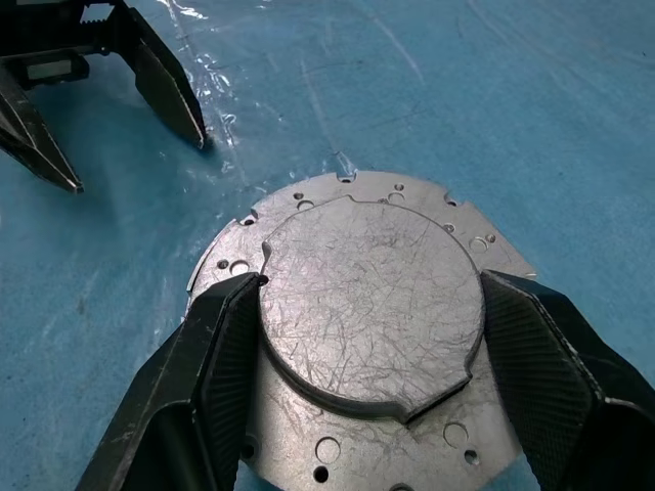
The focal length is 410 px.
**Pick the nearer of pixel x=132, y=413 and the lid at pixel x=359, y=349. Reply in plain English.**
Checking pixel x=132, y=413 against the lid at pixel x=359, y=349, the one with less depth is pixel x=132, y=413.

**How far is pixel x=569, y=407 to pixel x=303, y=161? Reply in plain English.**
Between pixel x=569, y=407 and pixel x=303, y=161, the distance is 6 inches.

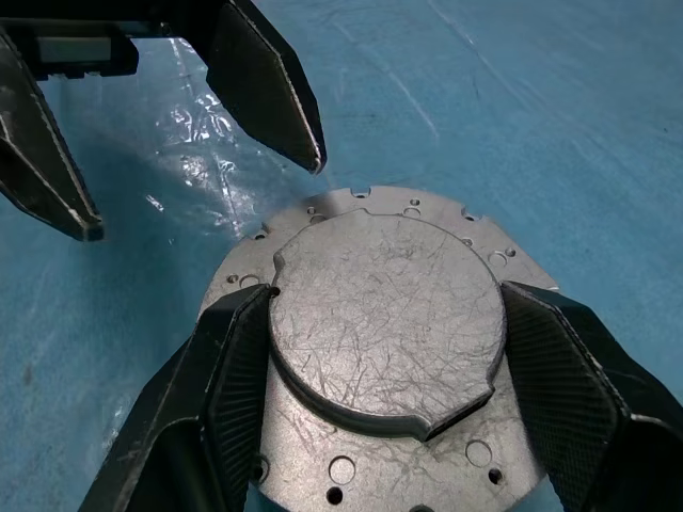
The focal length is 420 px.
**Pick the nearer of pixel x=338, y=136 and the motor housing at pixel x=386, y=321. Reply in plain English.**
Checking pixel x=338, y=136 against the motor housing at pixel x=386, y=321, the one with less depth is the motor housing at pixel x=386, y=321.

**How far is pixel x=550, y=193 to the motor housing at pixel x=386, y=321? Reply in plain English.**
Between pixel x=550, y=193 and the motor housing at pixel x=386, y=321, the distance is 5 inches.

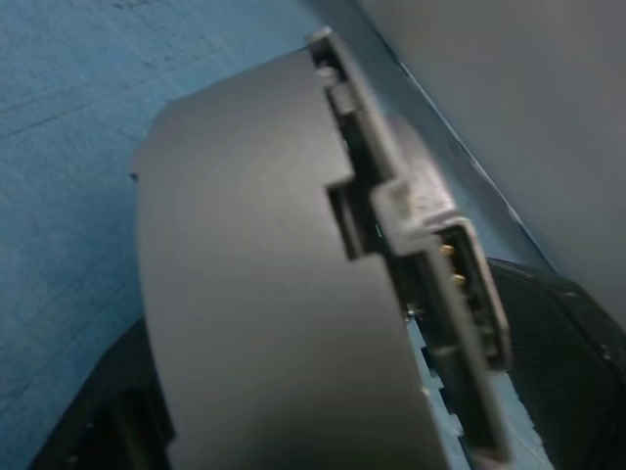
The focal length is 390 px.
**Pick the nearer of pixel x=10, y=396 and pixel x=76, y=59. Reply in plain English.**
Checking pixel x=10, y=396 against pixel x=76, y=59, the one with less depth is pixel x=10, y=396.

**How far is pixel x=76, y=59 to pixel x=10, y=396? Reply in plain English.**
Between pixel x=76, y=59 and pixel x=10, y=396, the distance is 4 inches.

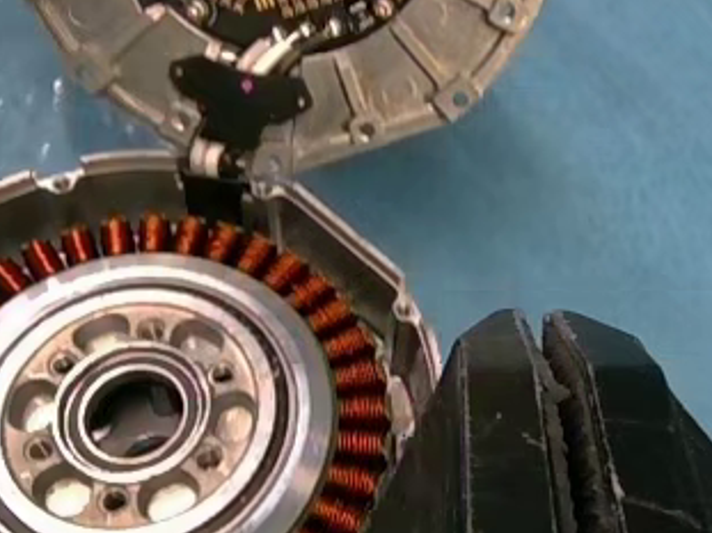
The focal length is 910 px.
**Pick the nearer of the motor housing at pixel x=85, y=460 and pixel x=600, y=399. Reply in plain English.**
Checking the motor housing at pixel x=85, y=460 against pixel x=600, y=399, the one with less depth is pixel x=600, y=399.

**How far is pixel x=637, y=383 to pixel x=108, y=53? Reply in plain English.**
Between pixel x=637, y=383 and pixel x=108, y=53, the distance is 4 inches.

